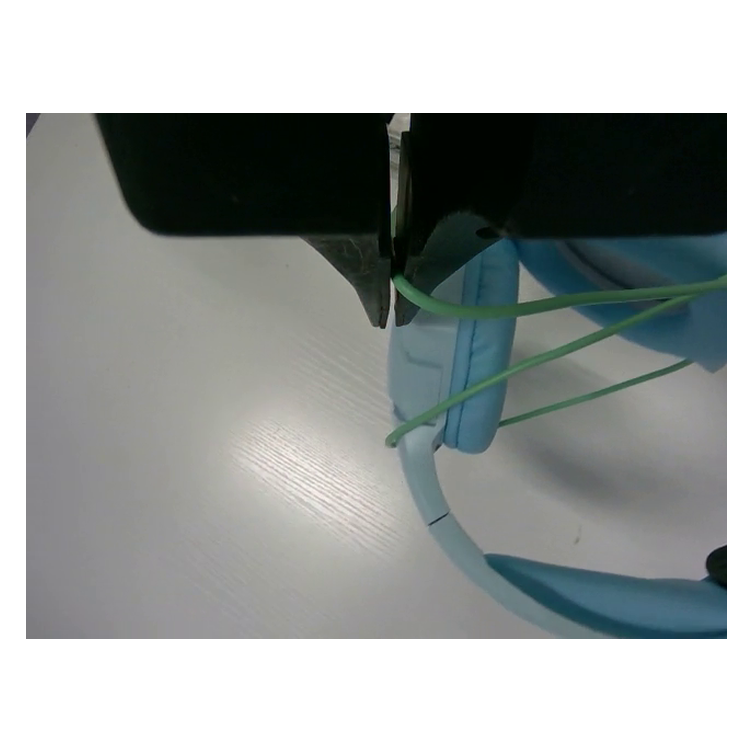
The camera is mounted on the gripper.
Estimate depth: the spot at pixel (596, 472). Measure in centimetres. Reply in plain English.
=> The depth is 31.9 cm.
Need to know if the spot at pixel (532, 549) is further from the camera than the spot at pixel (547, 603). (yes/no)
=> Yes
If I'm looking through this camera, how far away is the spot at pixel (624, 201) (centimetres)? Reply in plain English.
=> Depth: 3.2 cm.
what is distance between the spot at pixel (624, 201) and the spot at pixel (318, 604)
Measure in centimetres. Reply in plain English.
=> About 38.0 cm, straight-line.
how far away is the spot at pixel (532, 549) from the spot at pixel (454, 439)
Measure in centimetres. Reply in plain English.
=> 20.3 cm or so.
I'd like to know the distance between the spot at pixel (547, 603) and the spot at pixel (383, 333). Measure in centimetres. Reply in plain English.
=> Around 24.6 cm, point to point.
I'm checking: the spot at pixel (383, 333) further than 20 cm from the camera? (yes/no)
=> Yes
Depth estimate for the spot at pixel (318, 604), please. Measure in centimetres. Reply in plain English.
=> Estimated at 34.8 cm.
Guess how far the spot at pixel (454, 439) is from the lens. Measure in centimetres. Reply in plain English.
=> It's about 17.1 cm away.
